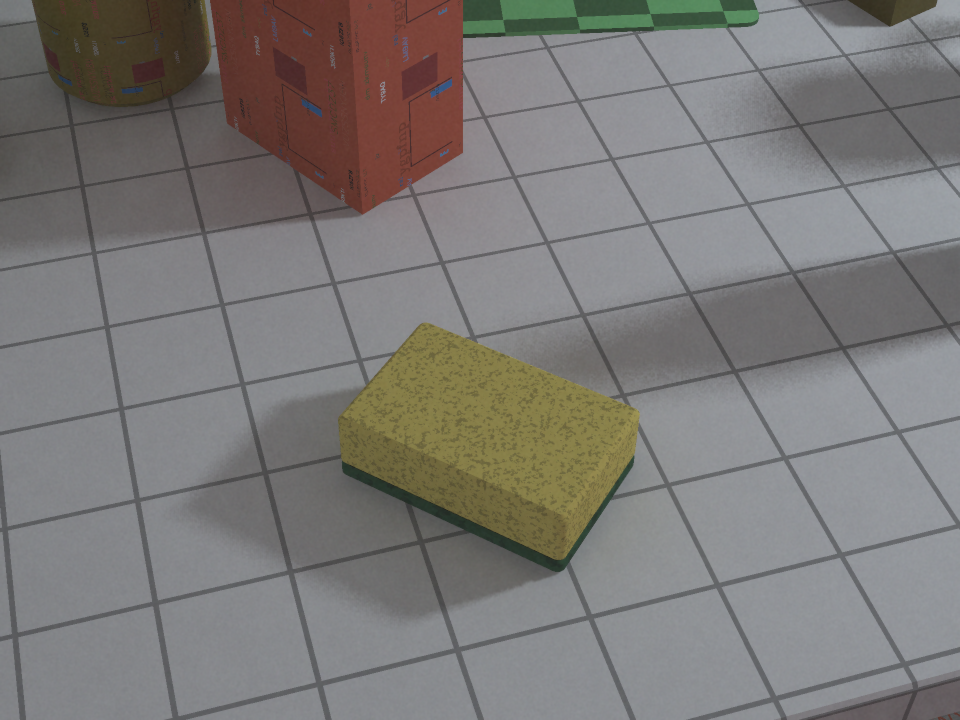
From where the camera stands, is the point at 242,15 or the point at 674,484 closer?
the point at 674,484

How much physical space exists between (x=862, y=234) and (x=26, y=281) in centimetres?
36.1

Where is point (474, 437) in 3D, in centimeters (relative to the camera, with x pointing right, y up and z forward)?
(-0.2, -2.7, 52.9)

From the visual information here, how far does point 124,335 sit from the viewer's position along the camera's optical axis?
60.7 centimetres

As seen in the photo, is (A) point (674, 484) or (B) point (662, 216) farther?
(B) point (662, 216)

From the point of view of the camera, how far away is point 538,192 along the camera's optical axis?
67.4cm

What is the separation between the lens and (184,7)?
2.277ft

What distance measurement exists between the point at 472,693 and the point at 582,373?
0.502 feet

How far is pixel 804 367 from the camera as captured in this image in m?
0.598

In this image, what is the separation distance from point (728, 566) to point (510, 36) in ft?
1.120

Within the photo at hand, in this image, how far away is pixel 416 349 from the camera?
56.0 centimetres

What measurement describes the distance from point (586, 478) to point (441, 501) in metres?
0.054

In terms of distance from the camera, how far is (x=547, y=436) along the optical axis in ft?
1.738

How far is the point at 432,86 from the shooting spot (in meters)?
0.650

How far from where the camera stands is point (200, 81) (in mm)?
732

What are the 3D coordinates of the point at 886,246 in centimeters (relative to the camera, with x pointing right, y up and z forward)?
(17.7, 4.9, 65.0)

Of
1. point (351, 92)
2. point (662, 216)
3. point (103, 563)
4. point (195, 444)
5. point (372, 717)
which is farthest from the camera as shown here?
point (662, 216)

